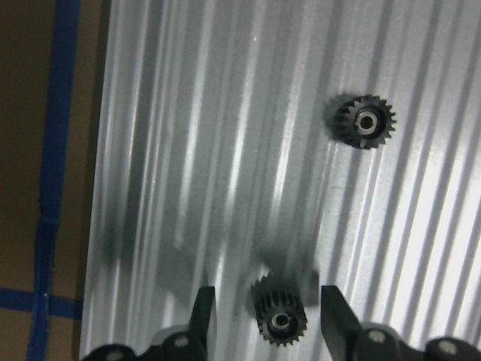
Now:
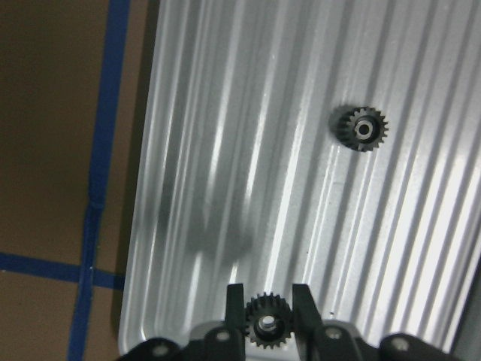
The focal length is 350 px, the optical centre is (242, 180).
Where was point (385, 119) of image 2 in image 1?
[392, 110]
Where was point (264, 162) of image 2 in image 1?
[248, 164]
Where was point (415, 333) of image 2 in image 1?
hidden
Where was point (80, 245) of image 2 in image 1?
[32, 268]
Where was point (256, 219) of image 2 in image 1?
[241, 232]
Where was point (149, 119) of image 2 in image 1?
[107, 116]
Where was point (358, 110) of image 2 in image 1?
[359, 99]
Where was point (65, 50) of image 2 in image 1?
[7, 36]
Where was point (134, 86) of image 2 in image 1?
[90, 77]
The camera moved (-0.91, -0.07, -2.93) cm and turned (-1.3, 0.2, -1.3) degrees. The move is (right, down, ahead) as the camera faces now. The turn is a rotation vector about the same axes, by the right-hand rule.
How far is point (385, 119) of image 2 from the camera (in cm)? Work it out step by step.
Match in image 1: (392, 110)
Lens distortion: small
Without the rotation = (392, 110) rotated by (1.3, -0.2, 1.3) degrees = (393, 105)
Shift in y = 105 - 119 = -14 px
Pixels from centre = 105 - 180 = -75 px
Depth = (focal length × move down - pixels from centre × move ahead) / shift = (350 × (-0.07) - (-75) × (-2.93)) / (-14) = (-24.5 - 219.75) / (-14) = -244.25 / (-14) = 17.4 cm
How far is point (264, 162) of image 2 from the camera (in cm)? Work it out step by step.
Match in image 1: (248, 164)
Lens distortion: small
Without the rotation = (248, 164) rotated by (1.3, -0.2, 1.3) degrees = (247, 156)
Shift in x = 247 - 264 = -17 px
Pixels from centre = 247 - 242 = 5 px
Depth = (focal length × move right - pixels from centre × move ahead) / shift = (350 × (-0.91) - 5 × (-2.93)) / (-17) = (-318.5 - (-14.65)) / (-17) = -303.85 / (-17) = 17.9 cm
